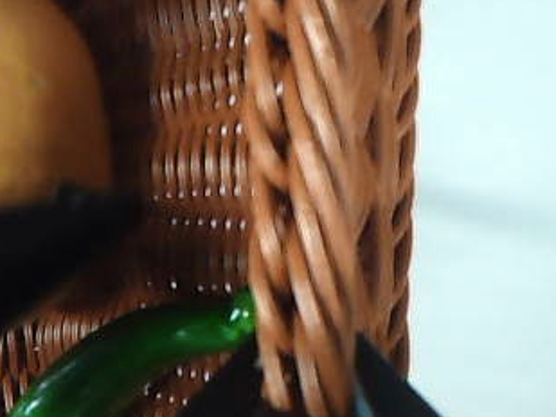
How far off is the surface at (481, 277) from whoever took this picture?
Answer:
Roughly 11.6 in.
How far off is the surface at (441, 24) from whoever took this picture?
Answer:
Roughly 13.0 in.
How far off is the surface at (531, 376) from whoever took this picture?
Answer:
Roughly 10.8 in.
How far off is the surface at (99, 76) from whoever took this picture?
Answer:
Roughly 9.3 in.
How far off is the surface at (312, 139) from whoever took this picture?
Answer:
Roughly 4.2 in.
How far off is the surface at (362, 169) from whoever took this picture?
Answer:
Roughly 4.5 in.
